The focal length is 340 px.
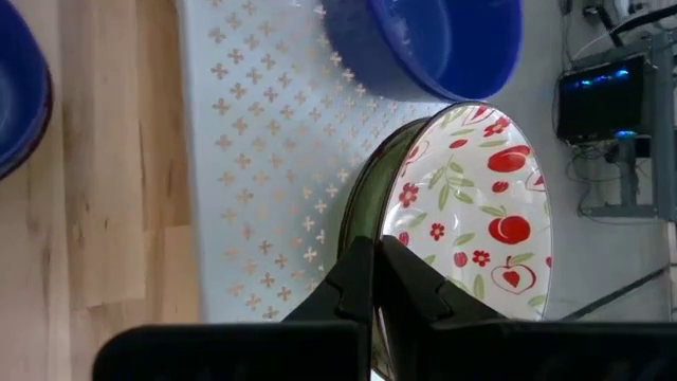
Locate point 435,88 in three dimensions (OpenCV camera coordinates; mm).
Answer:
(41, -47, 155)

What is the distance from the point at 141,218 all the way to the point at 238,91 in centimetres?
15.2

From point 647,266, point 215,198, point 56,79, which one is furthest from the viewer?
point 647,266

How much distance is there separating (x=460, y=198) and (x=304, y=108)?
91 millimetres

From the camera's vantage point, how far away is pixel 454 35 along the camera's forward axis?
0.22 m

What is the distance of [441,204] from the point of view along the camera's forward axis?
169mm

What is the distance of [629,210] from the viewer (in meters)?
2.60

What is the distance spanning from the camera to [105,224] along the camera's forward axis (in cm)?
23.6

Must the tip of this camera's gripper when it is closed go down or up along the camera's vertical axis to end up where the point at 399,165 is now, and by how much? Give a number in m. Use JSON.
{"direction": "up", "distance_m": 0.027}

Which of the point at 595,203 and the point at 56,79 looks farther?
the point at 595,203

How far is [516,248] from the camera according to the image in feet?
0.55

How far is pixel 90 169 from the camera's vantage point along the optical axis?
233 millimetres

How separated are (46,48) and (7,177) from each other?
0.09m

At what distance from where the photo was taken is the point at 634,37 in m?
2.84

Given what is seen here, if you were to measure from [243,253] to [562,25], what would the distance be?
333.7 centimetres

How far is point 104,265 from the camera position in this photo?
0.23 meters

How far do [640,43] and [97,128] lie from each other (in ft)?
10.95

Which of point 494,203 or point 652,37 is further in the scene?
point 652,37

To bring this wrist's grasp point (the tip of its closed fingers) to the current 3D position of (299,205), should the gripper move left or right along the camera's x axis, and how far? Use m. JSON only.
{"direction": "left", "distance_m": 0.033}

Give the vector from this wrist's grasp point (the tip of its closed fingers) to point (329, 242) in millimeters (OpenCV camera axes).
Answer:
(-18, 9, 72)

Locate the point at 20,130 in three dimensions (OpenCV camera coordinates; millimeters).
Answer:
(-167, -31, 175)

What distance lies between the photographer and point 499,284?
0.17m

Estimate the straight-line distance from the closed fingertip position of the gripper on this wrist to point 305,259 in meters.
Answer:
0.07

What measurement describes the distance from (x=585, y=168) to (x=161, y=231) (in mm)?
3298

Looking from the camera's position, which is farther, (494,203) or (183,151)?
(183,151)

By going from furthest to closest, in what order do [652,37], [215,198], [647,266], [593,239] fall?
1. [647,266]
2. [593,239]
3. [652,37]
4. [215,198]

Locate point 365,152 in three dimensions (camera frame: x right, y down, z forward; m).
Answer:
(0.013, -0.022, 0.199)
